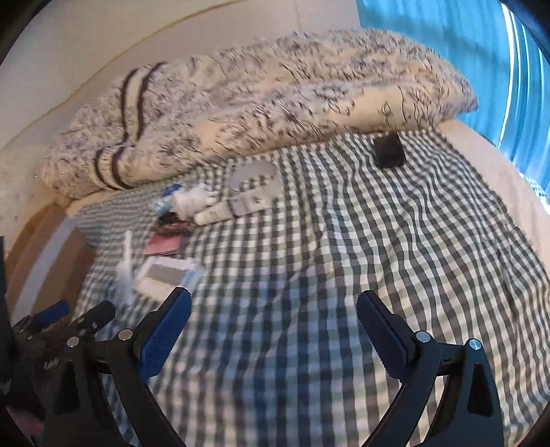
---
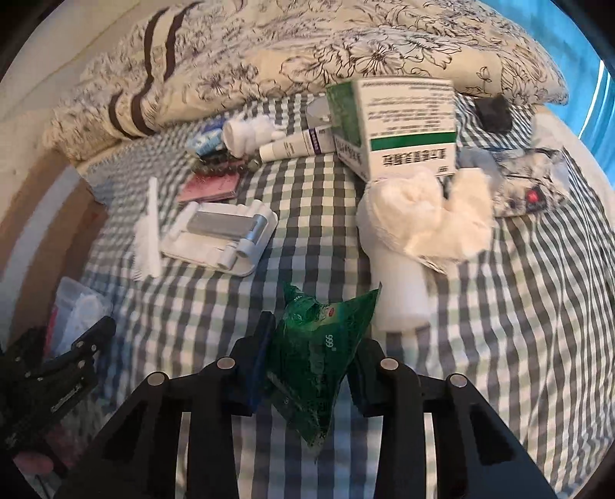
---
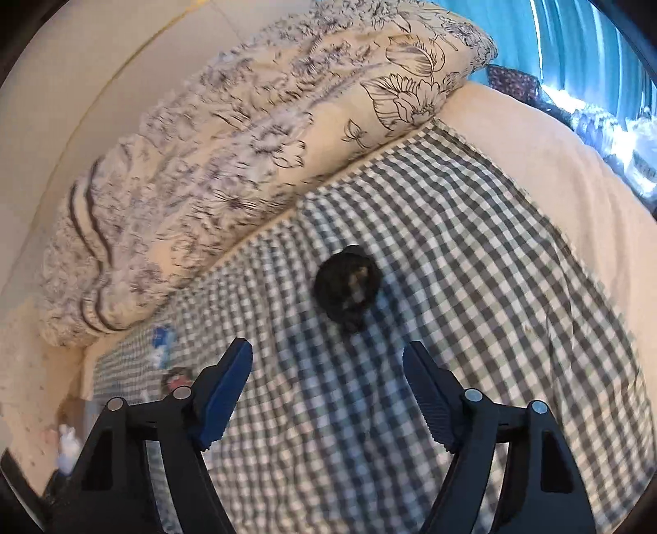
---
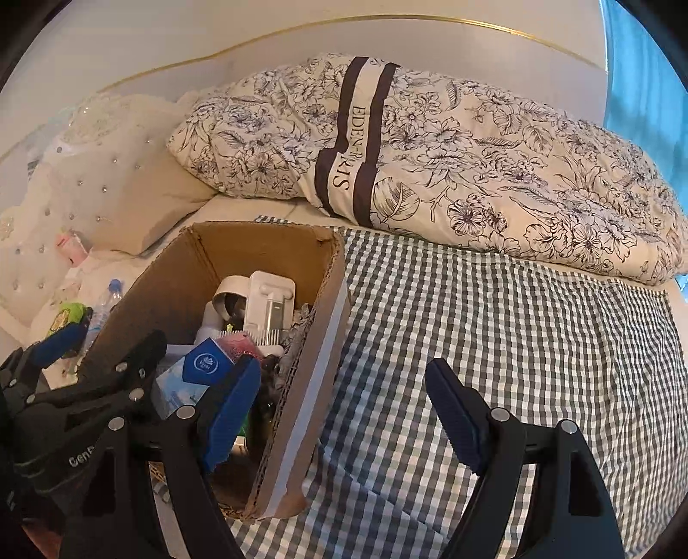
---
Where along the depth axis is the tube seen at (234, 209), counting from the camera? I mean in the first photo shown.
Approx. 295 mm.
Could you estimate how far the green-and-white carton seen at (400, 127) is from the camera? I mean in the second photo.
Approx. 128 mm.
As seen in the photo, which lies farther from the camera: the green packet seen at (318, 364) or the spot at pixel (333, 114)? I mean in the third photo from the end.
The spot at pixel (333, 114).
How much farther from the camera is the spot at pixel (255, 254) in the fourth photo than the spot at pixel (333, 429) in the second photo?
214 mm.
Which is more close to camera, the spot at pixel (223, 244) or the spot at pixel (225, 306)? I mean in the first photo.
The spot at pixel (225, 306).
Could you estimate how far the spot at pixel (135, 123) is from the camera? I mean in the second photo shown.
Approx. 341 mm.
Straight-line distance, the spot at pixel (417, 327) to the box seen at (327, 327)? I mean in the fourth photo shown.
Approx. 166 mm.
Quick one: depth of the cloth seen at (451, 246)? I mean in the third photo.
Approx. 225 mm.
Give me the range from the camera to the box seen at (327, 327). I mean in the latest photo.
Approx. 231 mm.
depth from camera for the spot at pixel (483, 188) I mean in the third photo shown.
Approx. 227 mm.
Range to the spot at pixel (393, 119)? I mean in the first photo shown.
Approx. 351 mm.
